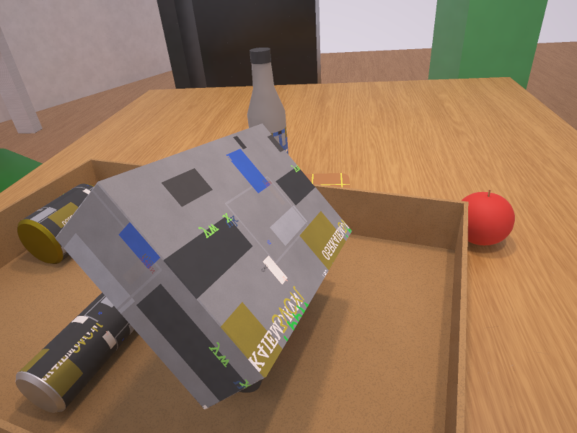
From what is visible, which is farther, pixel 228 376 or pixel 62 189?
pixel 62 189

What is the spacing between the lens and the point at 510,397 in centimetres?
36.1

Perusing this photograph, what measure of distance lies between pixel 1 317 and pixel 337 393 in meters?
0.409

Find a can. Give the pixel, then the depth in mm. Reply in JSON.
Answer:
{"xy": [73, 356], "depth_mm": 372}

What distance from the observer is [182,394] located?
0.383 m

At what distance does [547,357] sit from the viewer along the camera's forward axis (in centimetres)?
39.3

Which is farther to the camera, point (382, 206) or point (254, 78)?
point (254, 78)

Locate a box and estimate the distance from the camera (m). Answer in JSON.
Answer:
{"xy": [210, 256], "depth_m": 0.266}

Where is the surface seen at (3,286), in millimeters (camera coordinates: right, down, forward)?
(-377, 92, 537)

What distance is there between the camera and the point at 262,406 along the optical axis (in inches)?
14.46

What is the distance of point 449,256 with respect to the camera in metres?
0.525

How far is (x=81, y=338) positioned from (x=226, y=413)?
154 mm

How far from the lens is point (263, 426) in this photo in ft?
1.153

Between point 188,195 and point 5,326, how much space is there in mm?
353

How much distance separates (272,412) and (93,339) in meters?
0.184

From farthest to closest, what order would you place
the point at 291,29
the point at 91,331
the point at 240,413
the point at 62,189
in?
the point at 291,29, the point at 62,189, the point at 91,331, the point at 240,413

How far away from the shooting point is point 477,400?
36.2 cm

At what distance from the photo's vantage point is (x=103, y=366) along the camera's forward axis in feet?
1.366

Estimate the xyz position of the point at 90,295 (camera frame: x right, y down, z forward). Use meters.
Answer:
(-0.248, 0.099, 0.510)
